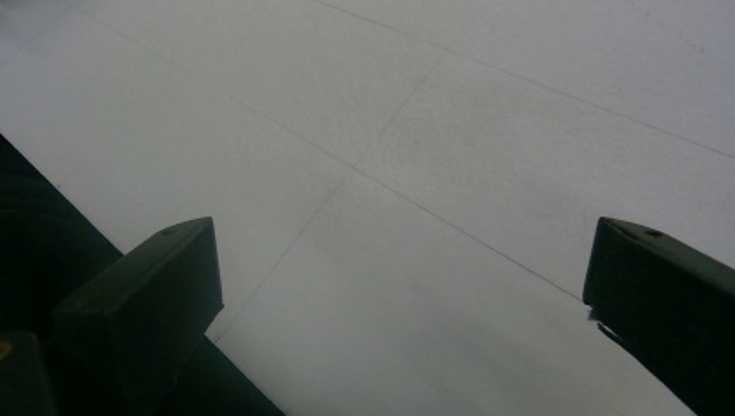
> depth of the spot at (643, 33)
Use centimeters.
20.2 cm
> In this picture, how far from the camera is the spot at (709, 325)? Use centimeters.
6.4 cm
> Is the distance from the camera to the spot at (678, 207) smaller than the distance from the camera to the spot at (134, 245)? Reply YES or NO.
YES
